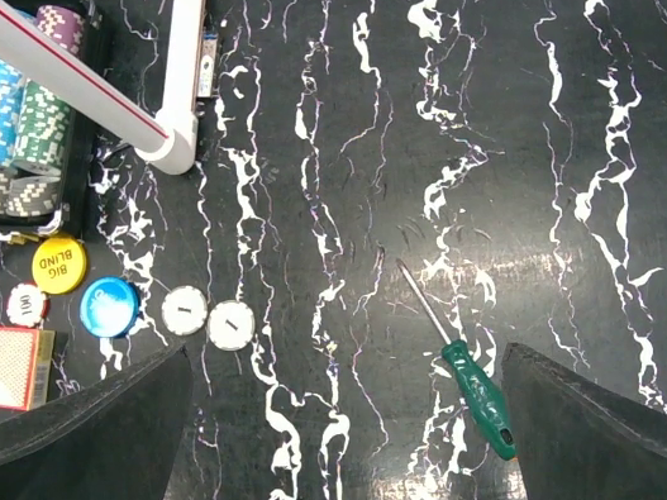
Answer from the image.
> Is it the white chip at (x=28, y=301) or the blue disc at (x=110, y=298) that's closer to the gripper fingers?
The blue disc
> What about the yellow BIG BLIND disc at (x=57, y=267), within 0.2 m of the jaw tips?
No
